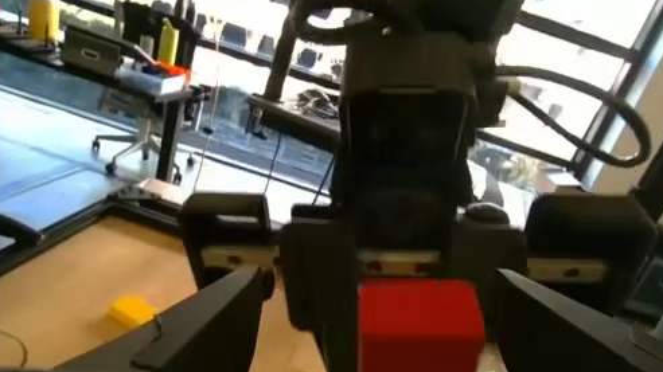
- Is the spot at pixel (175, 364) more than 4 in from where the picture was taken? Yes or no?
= No.
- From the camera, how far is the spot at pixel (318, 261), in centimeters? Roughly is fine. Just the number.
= 17
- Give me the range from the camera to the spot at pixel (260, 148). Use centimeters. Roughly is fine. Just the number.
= 338
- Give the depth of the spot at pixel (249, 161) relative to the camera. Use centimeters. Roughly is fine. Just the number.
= 341
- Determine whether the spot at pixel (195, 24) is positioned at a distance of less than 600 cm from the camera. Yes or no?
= Yes.
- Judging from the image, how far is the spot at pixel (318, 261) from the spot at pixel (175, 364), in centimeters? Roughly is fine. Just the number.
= 11
